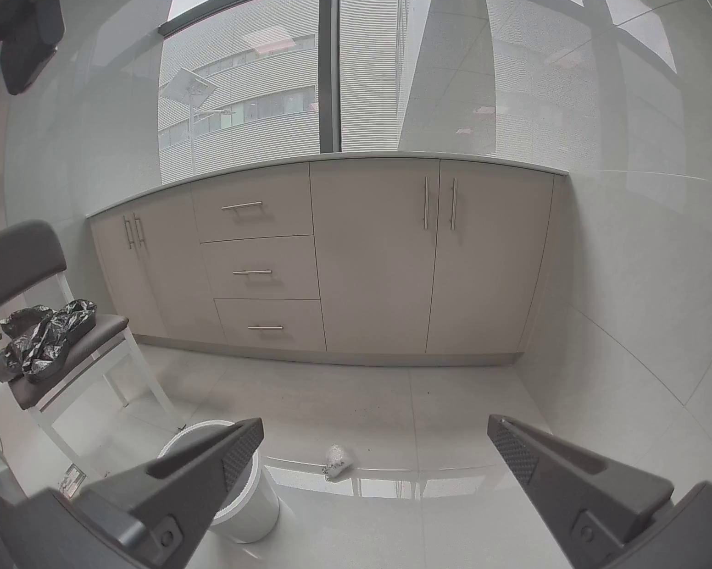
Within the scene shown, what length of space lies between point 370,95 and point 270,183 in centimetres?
70.9

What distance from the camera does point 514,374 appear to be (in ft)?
2.741

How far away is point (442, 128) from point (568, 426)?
129.1cm

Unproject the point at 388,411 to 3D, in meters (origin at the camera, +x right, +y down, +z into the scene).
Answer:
(0.107, 0.431, 0.733)

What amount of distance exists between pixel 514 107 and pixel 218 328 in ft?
5.215

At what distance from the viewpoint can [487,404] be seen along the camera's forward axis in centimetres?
71.3

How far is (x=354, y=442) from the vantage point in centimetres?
63.0

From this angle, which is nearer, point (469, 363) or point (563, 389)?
point (563, 389)

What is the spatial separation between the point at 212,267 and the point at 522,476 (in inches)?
38.47

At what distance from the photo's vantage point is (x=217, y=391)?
0.827 m

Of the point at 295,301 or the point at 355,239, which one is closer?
the point at 355,239

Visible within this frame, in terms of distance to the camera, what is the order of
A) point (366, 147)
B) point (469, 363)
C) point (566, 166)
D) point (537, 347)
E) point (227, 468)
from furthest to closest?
point (366, 147) → point (469, 363) → point (537, 347) → point (566, 166) → point (227, 468)

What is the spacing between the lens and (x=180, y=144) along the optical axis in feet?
3.784

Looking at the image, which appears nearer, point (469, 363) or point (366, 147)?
point (469, 363)

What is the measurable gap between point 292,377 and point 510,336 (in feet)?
2.884

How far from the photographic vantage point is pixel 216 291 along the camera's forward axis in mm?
853

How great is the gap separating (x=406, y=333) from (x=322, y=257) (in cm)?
39.1

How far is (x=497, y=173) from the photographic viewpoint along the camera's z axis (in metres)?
0.590

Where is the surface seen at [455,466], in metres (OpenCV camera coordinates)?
(0.277, 0.509, 0.521)

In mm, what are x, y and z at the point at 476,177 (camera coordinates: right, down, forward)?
(343, -312, 604)

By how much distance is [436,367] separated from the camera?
93.1cm

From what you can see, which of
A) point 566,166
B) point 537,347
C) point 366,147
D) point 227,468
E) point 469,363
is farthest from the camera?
point 366,147

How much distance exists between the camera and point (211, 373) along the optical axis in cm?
92.6
